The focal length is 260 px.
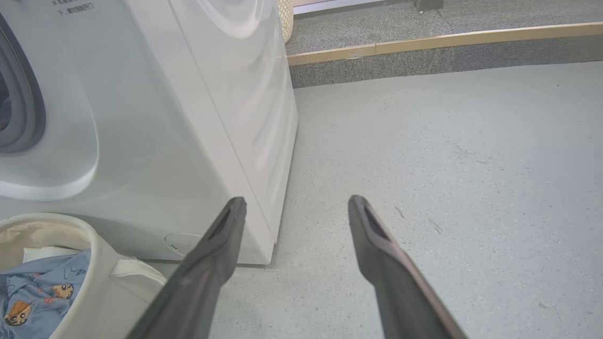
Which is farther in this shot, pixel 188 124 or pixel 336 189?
pixel 336 189

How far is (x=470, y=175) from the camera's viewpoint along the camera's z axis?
51.8 cm

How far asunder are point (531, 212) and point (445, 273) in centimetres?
19.9

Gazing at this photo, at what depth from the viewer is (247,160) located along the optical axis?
1.117 ft

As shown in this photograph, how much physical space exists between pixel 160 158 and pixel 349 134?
0.48 m

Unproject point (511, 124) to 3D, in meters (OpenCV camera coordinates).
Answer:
(0.480, -0.102, 0.587)

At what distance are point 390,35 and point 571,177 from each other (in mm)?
545

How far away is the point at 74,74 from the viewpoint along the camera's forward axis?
0.618 ft

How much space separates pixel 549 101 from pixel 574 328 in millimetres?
535

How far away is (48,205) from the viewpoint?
34.5 cm

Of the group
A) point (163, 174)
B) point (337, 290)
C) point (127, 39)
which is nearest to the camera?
point (127, 39)

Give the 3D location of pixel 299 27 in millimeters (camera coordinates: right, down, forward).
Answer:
(-6, -487, 879)

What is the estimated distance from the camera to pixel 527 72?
70.1 cm

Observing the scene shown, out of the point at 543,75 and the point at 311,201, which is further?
the point at 543,75

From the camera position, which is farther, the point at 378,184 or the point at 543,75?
the point at 543,75

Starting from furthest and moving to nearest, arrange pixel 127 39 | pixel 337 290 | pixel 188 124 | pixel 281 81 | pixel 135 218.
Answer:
pixel 281 81, pixel 337 290, pixel 135 218, pixel 188 124, pixel 127 39

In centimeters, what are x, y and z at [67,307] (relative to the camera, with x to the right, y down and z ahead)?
(-30.1, 17.9, 31.7)

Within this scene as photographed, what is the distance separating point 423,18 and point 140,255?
96.3 centimetres

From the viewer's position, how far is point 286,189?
1.872 ft

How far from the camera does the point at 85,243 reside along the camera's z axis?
1.147 feet

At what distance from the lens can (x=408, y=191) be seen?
0.52 metres

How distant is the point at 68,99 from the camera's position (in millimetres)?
227

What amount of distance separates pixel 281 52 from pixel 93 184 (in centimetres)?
40.6
